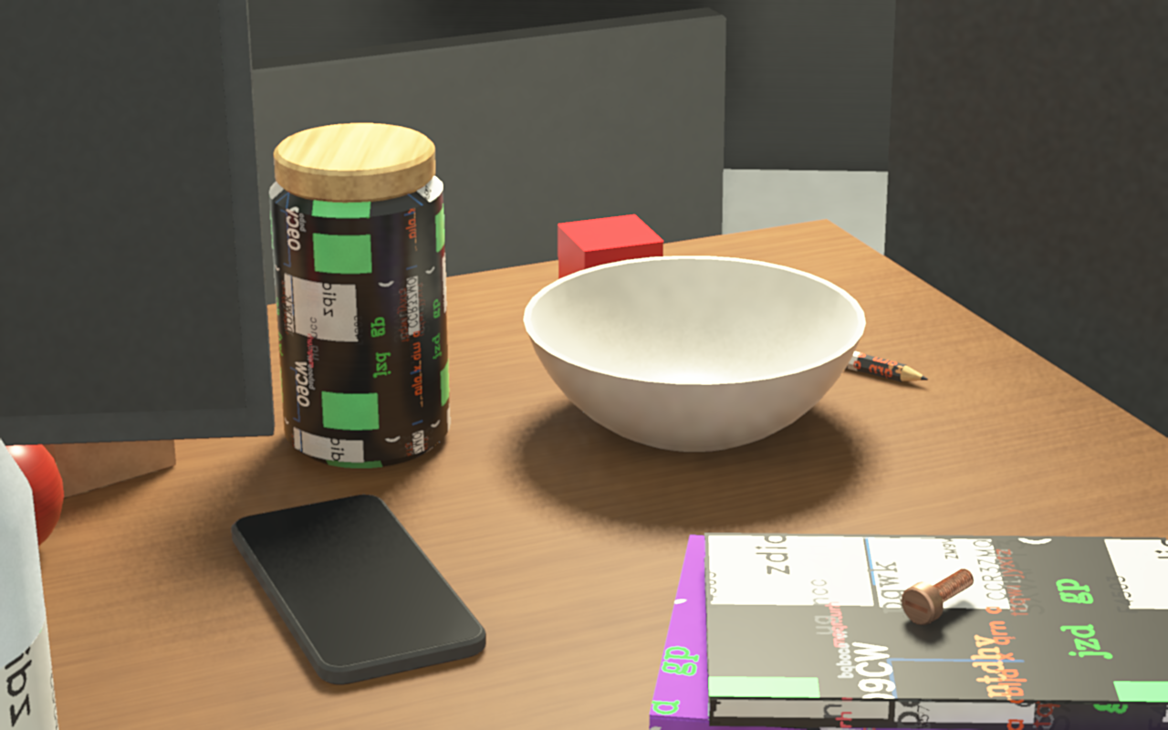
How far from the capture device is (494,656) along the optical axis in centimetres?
91.3

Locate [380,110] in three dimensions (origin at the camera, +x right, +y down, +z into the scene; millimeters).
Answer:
(-279, -349, 3213)

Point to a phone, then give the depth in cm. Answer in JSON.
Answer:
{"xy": [356, 589], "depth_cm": 94.7}

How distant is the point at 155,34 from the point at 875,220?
9.700 ft

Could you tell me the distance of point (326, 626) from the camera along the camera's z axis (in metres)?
0.919

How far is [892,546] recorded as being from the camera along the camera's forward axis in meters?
0.928

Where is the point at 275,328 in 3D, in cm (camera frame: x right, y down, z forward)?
(-16.2, -1.9, 122.5)

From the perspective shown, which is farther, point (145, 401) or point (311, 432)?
point (311, 432)

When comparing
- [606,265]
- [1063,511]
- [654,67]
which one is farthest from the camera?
[654,67]

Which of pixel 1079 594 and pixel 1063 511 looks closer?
pixel 1079 594

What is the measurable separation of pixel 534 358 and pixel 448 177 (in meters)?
2.125

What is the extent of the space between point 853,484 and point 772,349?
11.7 centimetres

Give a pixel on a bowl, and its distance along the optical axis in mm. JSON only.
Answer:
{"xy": [693, 343], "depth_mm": 1161}

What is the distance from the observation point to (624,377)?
103.0 centimetres

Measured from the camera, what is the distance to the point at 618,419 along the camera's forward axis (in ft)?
3.464

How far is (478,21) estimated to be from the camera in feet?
12.531

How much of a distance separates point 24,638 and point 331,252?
0.421 m

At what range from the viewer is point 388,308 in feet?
3.399

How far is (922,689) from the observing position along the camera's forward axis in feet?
2.716
